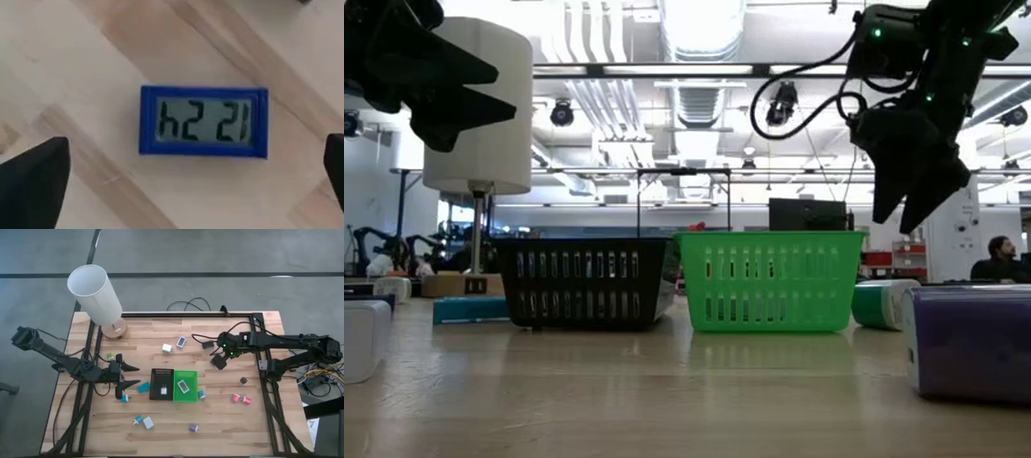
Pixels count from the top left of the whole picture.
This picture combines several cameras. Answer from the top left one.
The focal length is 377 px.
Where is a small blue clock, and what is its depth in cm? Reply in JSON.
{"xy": [204, 121], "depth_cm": 18.1}
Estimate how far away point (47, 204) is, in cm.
9.1
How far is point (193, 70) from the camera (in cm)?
19.6
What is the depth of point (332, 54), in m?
0.190
